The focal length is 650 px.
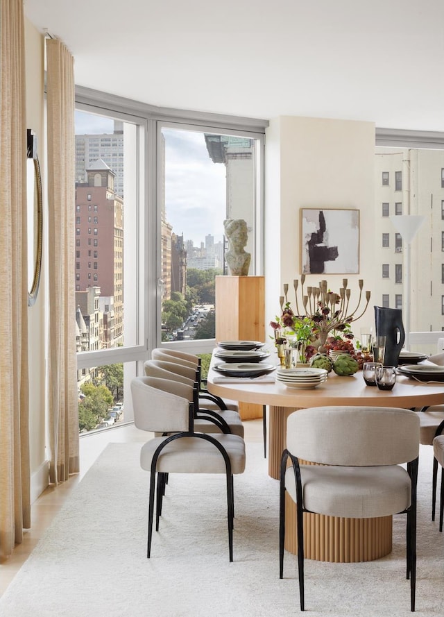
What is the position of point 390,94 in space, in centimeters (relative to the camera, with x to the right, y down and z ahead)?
(139, -177, 534)

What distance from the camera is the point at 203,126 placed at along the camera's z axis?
6.07 metres

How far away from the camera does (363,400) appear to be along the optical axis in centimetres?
276

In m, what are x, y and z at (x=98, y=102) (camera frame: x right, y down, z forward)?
(-1.01, -1.70, 5.31)

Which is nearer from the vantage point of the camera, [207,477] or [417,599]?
[417,599]

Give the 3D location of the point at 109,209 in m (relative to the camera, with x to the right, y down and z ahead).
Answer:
(-0.96, -0.85, 5.55)

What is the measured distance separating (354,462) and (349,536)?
2.33 feet

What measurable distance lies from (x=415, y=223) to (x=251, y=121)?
73.3 inches

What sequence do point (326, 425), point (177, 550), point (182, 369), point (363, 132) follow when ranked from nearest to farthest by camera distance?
point (326, 425) < point (177, 550) < point (182, 369) < point (363, 132)

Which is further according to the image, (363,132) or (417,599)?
(363,132)

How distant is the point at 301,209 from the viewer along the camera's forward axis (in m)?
6.07

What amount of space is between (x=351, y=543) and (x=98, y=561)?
1166 millimetres

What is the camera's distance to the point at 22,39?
3256 mm

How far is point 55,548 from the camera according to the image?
3125 mm

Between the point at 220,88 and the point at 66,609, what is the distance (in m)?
4.02

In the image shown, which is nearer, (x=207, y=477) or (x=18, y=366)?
(x=18, y=366)

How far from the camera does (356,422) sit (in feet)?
7.81

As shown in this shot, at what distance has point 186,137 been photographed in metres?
6.04

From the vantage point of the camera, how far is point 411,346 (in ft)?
22.2

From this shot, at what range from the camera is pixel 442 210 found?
21.9 feet

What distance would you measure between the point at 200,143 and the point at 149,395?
370 cm

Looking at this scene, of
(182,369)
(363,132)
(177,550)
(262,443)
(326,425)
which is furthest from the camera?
(363,132)

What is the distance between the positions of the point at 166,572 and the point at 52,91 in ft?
9.66
